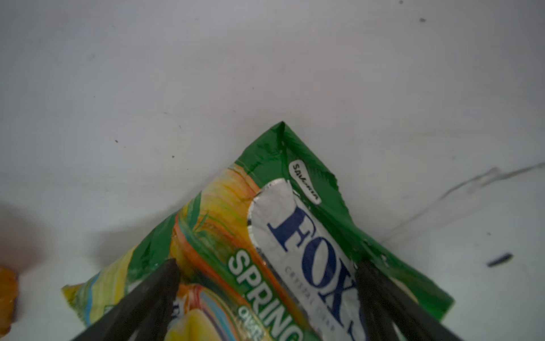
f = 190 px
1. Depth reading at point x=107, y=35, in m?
~0.098 m.
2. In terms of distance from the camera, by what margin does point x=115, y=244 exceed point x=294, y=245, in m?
~0.036 m.
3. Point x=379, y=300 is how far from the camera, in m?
~0.077 m.
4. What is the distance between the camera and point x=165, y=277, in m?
~0.079 m.
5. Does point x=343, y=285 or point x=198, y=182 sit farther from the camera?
Point x=198, y=182.
